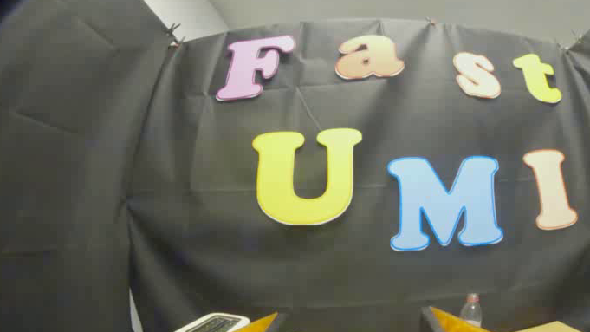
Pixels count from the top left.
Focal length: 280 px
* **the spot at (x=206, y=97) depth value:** 107.4 centimetres
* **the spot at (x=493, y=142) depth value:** 77.6 centimetres
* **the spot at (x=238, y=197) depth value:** 88.3 centimetres
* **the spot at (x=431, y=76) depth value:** 92.0 centimetres
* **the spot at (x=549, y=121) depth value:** 73.7 centimetres
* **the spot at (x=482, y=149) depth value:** 77.9 centimetres
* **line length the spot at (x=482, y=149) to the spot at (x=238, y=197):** 83.6 centimetres
